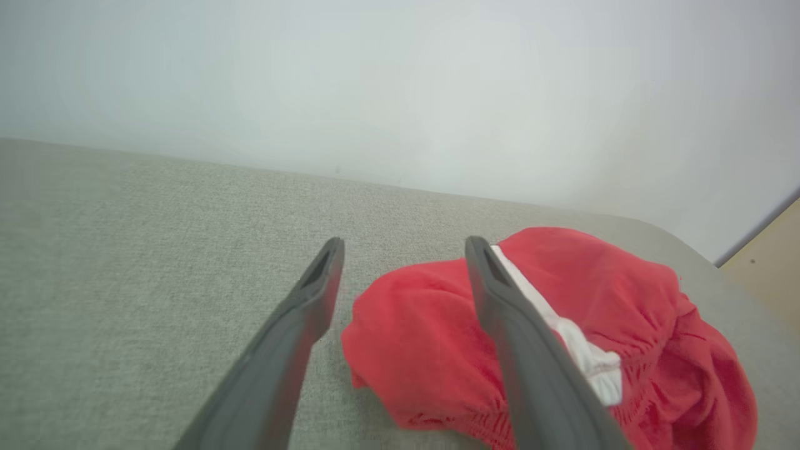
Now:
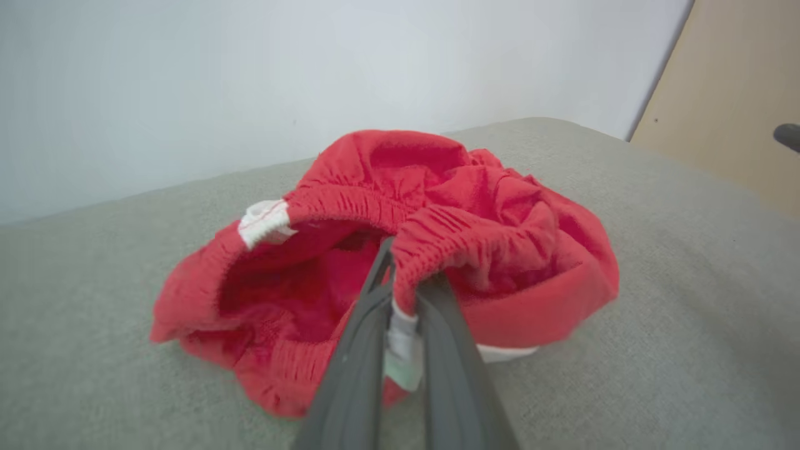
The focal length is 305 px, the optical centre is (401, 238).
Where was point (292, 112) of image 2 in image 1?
[416, 144]
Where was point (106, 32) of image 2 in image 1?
[290, 16]
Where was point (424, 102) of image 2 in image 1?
[540, 174]
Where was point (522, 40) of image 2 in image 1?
[657, 146]
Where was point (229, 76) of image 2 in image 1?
[378, 93]
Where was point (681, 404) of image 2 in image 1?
out of view
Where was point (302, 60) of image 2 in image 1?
[448, 101]
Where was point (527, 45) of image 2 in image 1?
[659, 152]
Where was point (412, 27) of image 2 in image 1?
[561, 102]
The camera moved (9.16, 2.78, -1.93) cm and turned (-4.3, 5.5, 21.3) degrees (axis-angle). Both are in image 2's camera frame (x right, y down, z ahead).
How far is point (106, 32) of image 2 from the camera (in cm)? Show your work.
Same point in image 1: (290, 16)
Lens distortion: too large to triangulate
Depth by eye: about 32.1 cm
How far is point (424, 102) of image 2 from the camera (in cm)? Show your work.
Same point in image 1: (540, 174)
Lens distortion: small
Corrected for the turn = (540, 174) rotated by (4.3, -5.5, -21.3) degrees = (473, 112)
Parallax in x = 473 - 424 = 49 px
Pixels from centre = 473 - 401 = 72 px
Depth = (focal length * move right - pixels from centre * move ahead) / parallax = (305 * 9.16 - 72 * (-1.93)) / 49 = (2793.8 - (-138.96)) / 49 = 2932.76 / 49 = 59.9 cm
